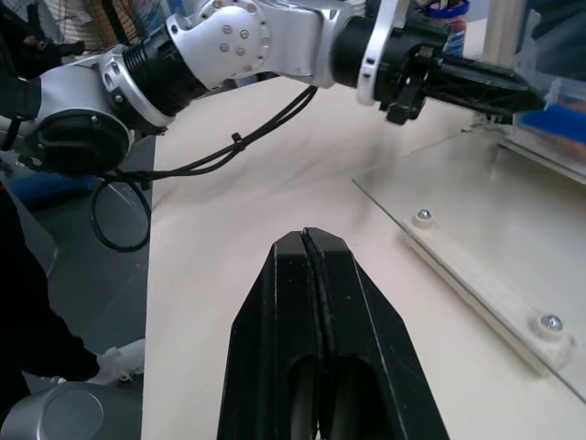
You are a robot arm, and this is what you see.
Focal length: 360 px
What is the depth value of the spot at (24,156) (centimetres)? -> Depth: 27 centimetres.
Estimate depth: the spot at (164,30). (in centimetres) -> The depth is 26 centimetres.
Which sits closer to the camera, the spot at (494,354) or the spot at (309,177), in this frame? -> Should be the spot at (494,354).
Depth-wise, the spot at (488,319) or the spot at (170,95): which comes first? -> Looks like the spot at (488,319).
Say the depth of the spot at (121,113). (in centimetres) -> Depth: 28 centimetres.
